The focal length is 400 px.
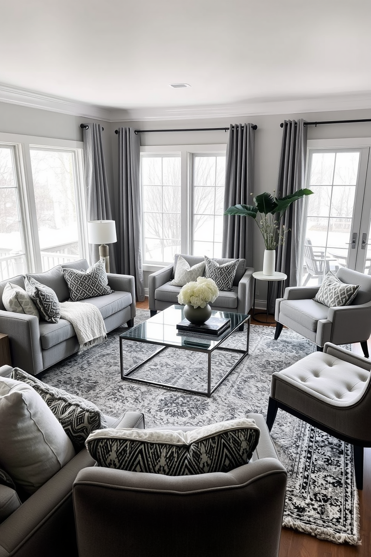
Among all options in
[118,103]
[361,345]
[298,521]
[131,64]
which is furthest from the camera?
[118,103]

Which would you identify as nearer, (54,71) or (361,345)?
(54,71)

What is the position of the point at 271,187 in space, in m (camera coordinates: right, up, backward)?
(1.13, 1.19, -5.25)

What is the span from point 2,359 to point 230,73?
315 centimetres

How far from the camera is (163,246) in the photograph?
241 inches

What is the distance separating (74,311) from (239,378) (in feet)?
5.64

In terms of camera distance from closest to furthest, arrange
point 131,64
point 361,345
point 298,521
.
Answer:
1. point 298,521
2. point 131,64
3. point 361,345

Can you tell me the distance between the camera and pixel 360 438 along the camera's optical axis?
2213 millimetres

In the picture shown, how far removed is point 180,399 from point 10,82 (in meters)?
3.37

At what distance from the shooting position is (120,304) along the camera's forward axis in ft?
14.7

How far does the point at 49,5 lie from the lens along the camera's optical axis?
2121 mm

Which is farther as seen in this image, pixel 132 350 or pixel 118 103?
pixel 118 103

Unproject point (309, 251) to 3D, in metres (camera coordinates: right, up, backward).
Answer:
(1.65, 0.36, -5.30)

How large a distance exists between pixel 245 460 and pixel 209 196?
467 cm

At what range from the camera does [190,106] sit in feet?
17.1

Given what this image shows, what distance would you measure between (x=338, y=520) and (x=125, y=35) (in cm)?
310

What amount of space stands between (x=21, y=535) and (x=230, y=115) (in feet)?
16.6

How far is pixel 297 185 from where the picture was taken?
497cm

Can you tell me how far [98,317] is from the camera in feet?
13.4

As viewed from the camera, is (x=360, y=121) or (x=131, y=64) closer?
(x=131, y=64)

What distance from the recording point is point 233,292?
4.76m

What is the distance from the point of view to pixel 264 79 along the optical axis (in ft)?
12.3

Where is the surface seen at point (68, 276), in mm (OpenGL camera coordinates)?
(-1277, 22, -4355)
